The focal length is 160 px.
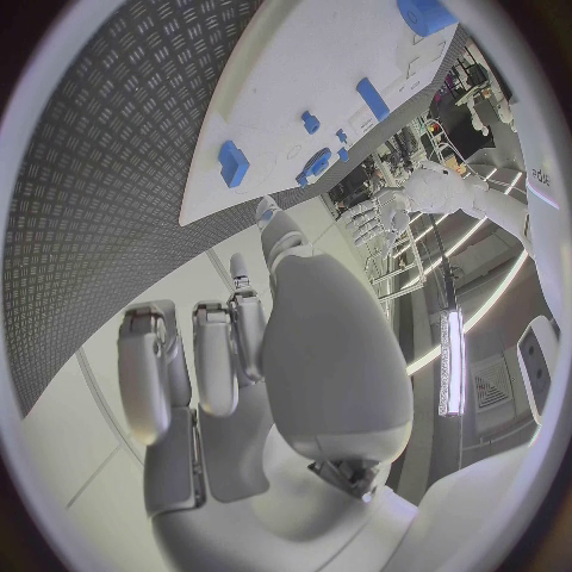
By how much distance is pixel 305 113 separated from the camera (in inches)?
4.58

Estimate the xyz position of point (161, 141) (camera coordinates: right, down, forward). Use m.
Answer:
(-0.077, -0.075, 0.071)

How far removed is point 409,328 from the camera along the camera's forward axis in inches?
91.26

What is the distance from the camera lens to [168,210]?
131mm

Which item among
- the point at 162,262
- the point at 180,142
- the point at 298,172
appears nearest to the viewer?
the point at 180,142

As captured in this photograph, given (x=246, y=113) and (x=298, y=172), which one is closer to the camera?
(x=246, y=113)

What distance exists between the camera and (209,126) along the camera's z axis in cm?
8.4

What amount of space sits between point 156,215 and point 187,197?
33 millimetres

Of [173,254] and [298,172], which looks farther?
[298,172]

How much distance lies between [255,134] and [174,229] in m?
0.127

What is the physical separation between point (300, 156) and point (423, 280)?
5.123ft

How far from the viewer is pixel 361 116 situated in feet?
0.601

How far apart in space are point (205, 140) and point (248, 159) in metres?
0.063

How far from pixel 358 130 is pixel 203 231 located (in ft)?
1.056

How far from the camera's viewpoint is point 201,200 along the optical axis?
156 mm

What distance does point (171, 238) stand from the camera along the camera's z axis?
0.173 m

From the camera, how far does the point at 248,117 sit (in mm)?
89

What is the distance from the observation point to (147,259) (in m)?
0.161

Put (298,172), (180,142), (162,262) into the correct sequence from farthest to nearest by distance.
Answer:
(298,172), (162,262), (180,142)

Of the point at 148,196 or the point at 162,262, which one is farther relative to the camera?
the point at 162,262

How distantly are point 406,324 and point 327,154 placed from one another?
316.6 cm

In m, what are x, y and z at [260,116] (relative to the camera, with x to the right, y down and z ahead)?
(-0.015, -0.102, 0.095)

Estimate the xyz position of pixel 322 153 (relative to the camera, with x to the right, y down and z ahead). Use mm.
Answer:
(74, -190, 246)
